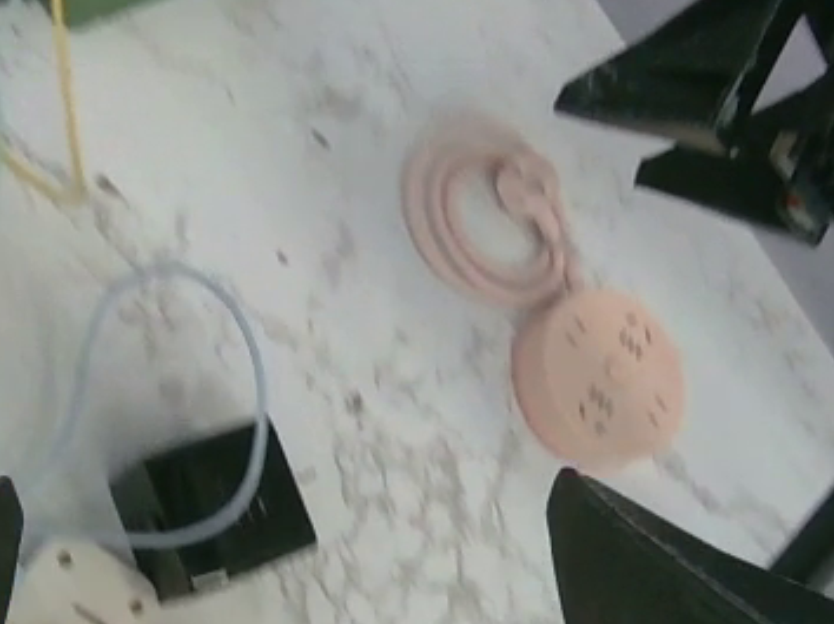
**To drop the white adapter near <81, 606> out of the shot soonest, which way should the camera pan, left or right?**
right

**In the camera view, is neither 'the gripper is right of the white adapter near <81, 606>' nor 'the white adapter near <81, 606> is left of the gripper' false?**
yes

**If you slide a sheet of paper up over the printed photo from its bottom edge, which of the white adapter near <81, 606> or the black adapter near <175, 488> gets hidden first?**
the white adapter

